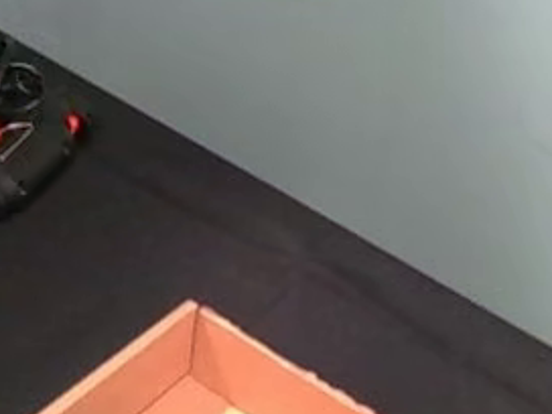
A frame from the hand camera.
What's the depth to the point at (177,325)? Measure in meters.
~0.304m

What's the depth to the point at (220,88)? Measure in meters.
~0.826m

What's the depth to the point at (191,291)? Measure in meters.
~0.375m

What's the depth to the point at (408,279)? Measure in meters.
~0.407m

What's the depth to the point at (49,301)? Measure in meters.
~0.353m

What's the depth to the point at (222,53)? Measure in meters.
~0.805m

